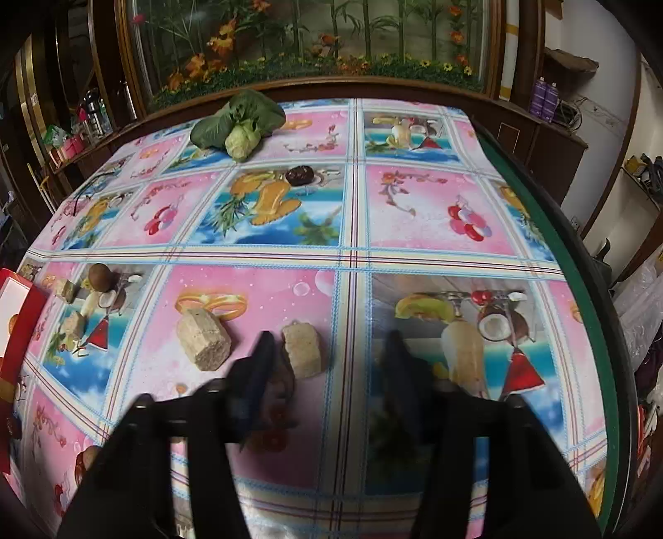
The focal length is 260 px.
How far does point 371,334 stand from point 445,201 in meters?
0.15

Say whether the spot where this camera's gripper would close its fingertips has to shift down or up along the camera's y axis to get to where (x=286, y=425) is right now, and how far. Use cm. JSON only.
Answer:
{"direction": "down", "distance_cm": 3.5}

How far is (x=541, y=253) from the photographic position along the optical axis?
6.49 inches

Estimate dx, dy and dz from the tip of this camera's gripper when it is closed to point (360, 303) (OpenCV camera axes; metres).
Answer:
(0.017, -0.019, 0.017)

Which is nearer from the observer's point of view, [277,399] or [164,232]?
[277,399]

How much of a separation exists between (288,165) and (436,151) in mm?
187

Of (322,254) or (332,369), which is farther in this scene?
(322,254)

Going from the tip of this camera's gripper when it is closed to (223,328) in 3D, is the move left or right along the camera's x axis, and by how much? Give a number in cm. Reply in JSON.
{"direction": "left", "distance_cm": 5.7}

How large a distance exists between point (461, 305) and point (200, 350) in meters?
0.15

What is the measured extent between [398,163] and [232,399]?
0.879 feet

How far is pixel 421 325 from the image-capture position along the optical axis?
0.442 feet

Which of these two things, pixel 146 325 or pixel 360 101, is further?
pixel 360 101

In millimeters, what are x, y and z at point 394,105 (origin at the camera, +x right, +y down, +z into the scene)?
(105, -268, 334)

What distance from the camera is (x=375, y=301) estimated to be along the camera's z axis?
0.15 m

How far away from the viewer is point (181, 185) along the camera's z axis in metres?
0.26

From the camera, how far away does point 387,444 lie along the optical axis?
0.10 meters

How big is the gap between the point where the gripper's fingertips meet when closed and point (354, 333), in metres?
0.01

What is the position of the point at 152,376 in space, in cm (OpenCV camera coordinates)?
(-10.5, 6.2, 11.7)

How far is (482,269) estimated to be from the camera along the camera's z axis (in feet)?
0.52

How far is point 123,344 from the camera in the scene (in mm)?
129

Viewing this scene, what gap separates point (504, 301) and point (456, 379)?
0.07 metres

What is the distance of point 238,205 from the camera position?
0.709ft

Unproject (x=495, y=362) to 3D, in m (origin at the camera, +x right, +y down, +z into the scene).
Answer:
(0.094, 0.050, 0.115)

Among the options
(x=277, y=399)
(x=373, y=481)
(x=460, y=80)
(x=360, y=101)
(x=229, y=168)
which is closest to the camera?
(x=373, y=481)

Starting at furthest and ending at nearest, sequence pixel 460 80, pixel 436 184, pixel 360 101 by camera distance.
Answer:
pixel 460 80 > pixel 360 101 > pixel 436 184

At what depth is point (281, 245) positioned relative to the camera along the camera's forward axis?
0.586 ft

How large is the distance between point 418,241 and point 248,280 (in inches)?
4.80
